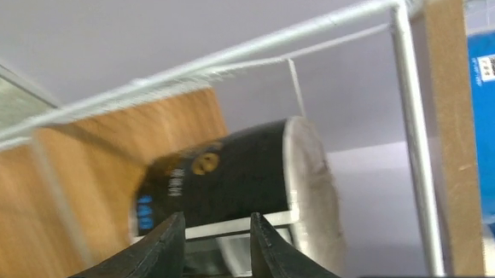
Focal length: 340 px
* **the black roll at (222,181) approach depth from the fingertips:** 3cm.
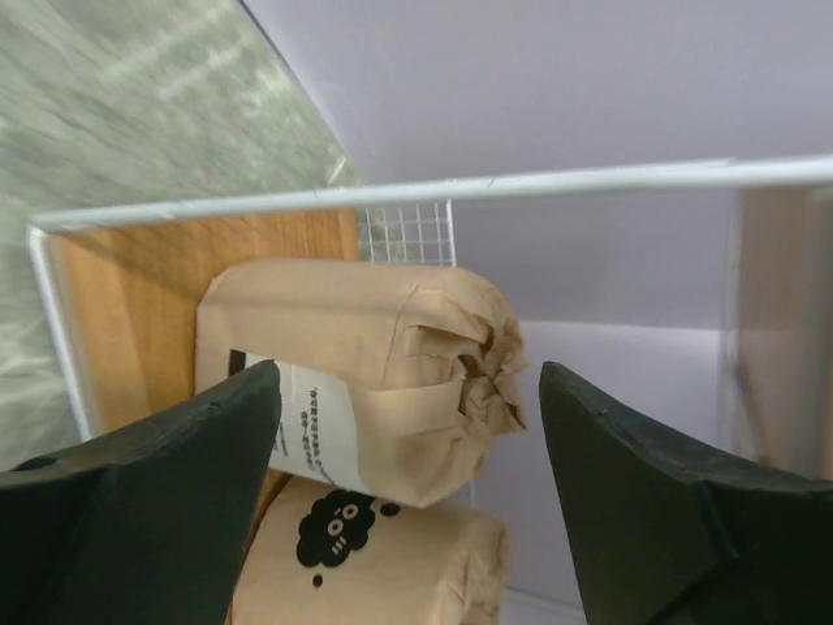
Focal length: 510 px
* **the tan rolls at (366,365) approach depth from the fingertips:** 2cm.
